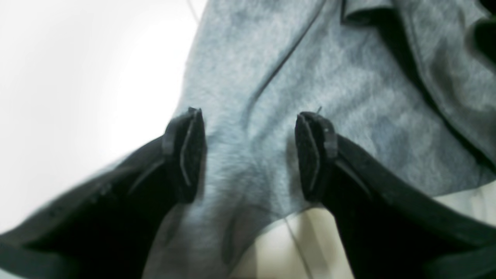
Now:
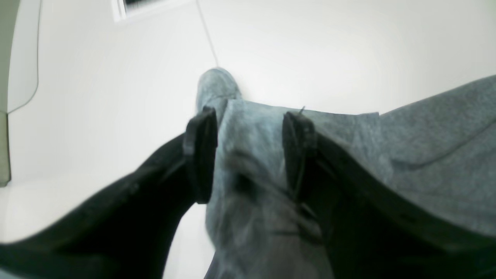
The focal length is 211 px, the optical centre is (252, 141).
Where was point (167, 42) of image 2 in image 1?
out of view
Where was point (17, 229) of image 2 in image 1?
out of view
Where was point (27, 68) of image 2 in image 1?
out of view
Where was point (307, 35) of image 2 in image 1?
out of view
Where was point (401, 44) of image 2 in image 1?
out of view
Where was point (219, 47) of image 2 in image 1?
out of view
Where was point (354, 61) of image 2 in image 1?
out of view
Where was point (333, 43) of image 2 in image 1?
out of view
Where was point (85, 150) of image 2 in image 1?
out of view
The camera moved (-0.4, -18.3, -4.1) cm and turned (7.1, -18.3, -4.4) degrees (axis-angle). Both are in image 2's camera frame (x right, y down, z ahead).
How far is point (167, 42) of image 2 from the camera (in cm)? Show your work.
Match in image 1: out of view, so can't triangulate
Depth by eye ≈ 30.9 cm
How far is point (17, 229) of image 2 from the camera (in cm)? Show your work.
Match in image 1: out of view, so can't triangulate
Depth by eye ≈ 25.9 cm
